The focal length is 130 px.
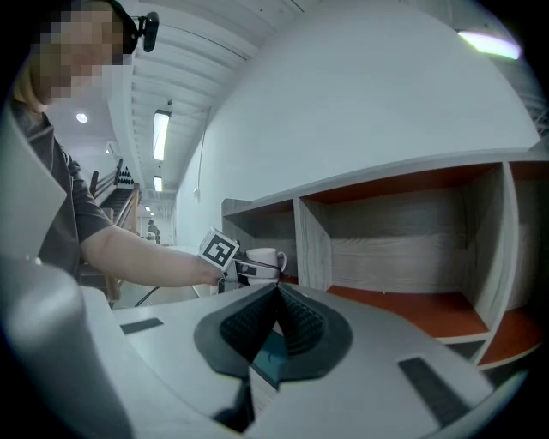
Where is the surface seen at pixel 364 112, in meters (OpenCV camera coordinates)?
(0.224, -0.268, 0.236)

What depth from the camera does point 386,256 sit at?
21.5 cm

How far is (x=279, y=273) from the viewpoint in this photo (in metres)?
0.29

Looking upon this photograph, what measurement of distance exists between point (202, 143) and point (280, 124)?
1389mm

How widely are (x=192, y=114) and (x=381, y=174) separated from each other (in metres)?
2.35

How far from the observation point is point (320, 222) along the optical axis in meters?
0.27

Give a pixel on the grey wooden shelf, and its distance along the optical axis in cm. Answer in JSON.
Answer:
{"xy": [313, 243], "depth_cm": 23.7}

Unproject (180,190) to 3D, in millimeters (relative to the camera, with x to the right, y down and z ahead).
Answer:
(-2354, -681, 2744)

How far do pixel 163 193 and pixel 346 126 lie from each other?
5.26m

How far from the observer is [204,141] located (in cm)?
128.0

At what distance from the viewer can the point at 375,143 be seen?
230 millimetres

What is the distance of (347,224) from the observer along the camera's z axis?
27.7 centimetres

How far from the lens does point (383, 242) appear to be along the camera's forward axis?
22.2 cm

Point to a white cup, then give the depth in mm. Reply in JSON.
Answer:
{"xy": [265, 259], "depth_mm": 323}

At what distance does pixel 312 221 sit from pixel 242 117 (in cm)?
80.0

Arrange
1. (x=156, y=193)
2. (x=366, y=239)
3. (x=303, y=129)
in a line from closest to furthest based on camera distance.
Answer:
(x=366, y=239) → (x=303, y=129) → (x=156, y=193)

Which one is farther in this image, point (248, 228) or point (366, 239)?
point (248, 228)

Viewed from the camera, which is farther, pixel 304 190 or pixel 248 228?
pixel 248 228

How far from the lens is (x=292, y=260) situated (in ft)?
1.26
